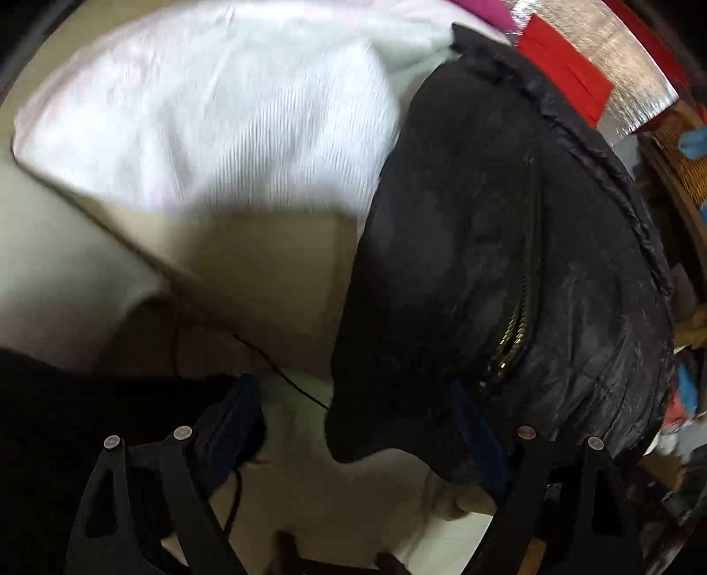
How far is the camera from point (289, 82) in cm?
9.5

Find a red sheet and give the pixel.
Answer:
(561, 66)

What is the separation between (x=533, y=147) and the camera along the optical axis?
126 mm

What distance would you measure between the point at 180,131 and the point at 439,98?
0.15 m

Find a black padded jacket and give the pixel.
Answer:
(486, 265)

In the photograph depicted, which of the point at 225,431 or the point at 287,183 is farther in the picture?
the point at 287,183

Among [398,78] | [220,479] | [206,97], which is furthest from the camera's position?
[398,78]

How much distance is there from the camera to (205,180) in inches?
4.04

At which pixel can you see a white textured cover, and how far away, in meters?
[199, 110], 0.100 meters

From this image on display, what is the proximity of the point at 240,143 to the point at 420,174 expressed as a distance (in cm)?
8.4

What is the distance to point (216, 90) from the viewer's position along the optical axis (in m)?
0.10

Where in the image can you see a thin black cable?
(283, 376)

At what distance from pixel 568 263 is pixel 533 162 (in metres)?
0.07

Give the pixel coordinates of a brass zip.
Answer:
(522,327)

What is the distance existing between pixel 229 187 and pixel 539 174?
17.1 cm

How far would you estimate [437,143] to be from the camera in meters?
0.12

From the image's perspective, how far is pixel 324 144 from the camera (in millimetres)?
107

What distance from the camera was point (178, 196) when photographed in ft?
0.34

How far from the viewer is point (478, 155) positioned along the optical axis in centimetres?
11.7

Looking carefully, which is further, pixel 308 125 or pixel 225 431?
pixel 308 125

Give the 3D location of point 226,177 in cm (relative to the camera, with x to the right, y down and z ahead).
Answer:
(-5.7, -5.7, 10.3)

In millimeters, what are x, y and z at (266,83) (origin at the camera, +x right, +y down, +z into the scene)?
(-42, -108, 96)
